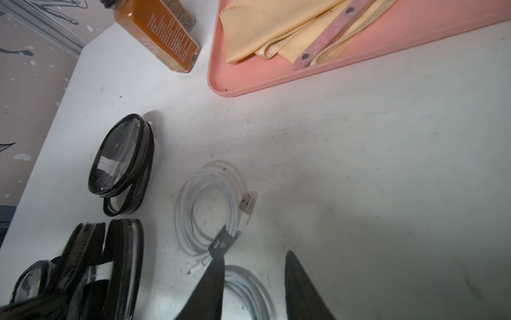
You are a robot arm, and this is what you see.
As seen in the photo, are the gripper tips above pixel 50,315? yes
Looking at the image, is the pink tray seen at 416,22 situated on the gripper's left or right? right
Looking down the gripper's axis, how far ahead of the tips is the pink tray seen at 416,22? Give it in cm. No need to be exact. 10
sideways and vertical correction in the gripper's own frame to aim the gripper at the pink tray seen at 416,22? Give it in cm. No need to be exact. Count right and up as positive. 12, 11
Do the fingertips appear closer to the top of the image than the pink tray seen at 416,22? no
